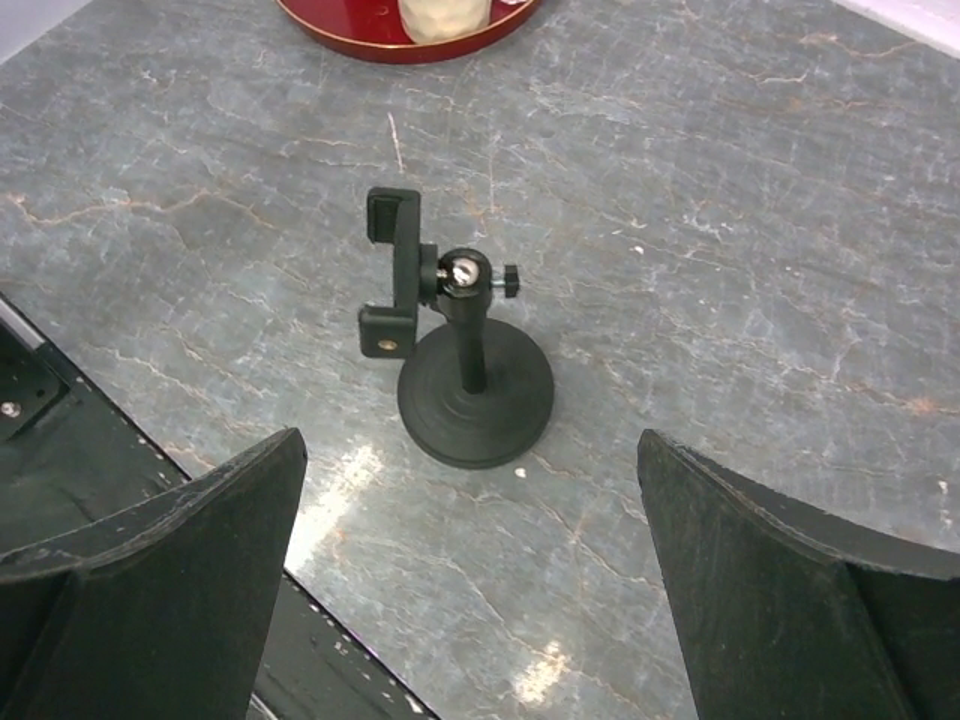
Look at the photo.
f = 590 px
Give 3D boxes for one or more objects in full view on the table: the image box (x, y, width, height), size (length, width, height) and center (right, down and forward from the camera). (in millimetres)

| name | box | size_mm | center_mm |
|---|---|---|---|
| black phone holder stand | [358, 188, 197, 282] | [108, 100, 193] | [-4, -6, 338] |

